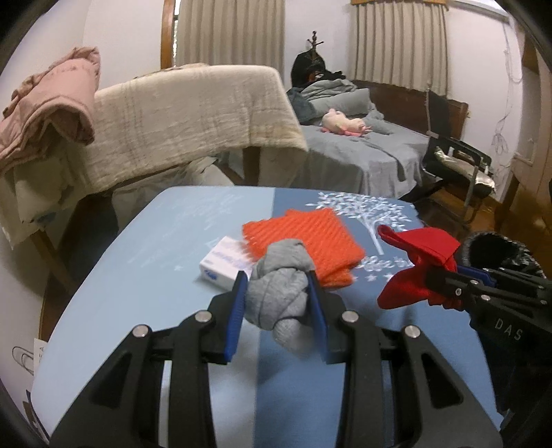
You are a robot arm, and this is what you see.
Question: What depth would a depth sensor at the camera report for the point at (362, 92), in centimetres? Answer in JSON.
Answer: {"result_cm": 137.2}

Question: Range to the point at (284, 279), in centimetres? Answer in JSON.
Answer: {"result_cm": 10.5}

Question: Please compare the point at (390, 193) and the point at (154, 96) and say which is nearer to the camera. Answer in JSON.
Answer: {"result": "point at (154, 96)"}

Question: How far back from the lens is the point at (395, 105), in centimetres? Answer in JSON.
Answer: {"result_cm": 218.8}

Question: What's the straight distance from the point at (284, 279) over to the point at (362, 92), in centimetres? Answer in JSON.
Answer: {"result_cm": 181.8}

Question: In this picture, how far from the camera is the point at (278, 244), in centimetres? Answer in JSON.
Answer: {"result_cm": 12.4}

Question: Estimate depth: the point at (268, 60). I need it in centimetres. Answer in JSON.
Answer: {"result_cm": 221.0}

